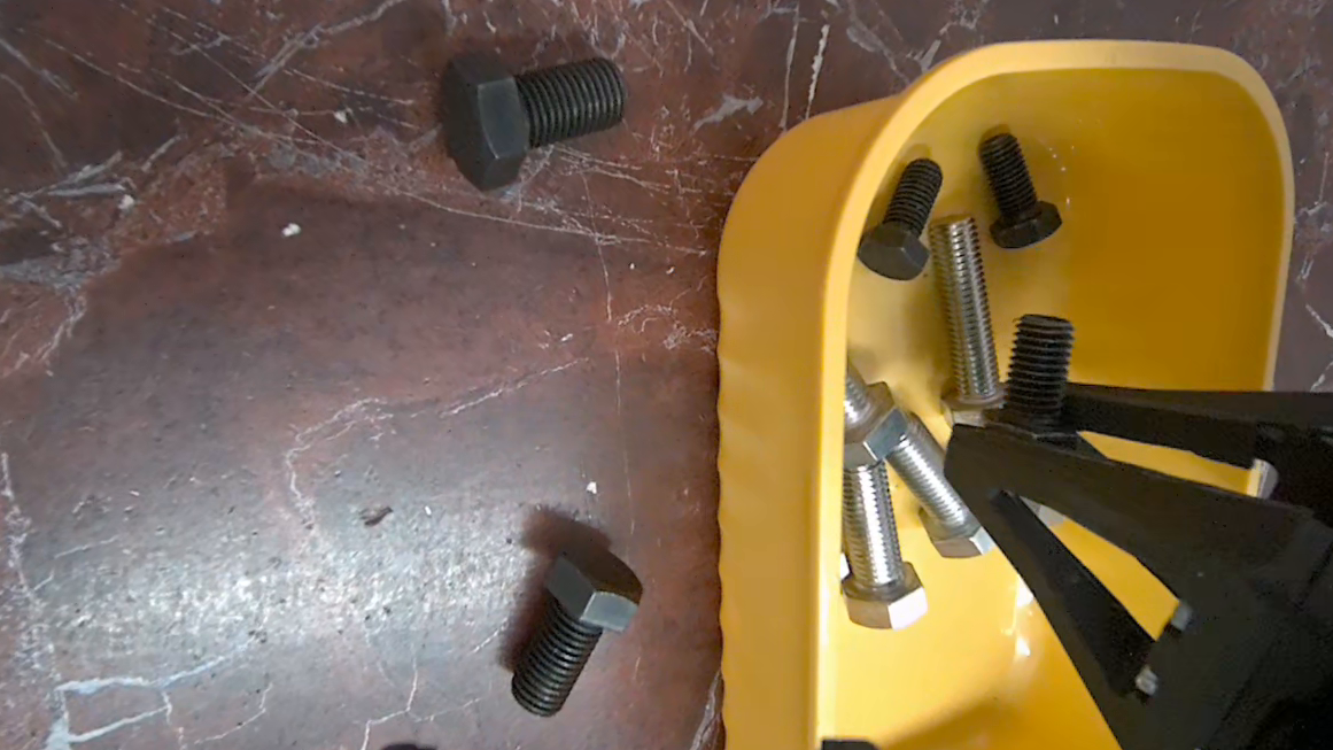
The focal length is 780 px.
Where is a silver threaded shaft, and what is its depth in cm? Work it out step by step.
Pixel: (956, 246)
Endpoints: (952, 217), (978, 401)
Size in pixels = sqrt((978 - 952)^2 + (401 - 217)^2) = 186 px
Physical size: about 5.6 cm
Depth = focal length * physical size / size in pixels = 780 * 5.6 / 186 = 23.5 cm
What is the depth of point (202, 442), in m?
0.169
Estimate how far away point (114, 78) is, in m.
0.151
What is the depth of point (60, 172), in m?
0.150
